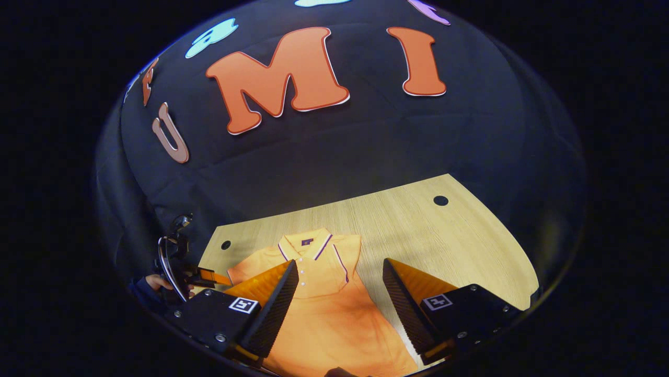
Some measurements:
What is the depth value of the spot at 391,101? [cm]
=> 38.7
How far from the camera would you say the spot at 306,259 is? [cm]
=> 40.3
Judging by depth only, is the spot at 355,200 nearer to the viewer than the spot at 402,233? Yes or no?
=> No
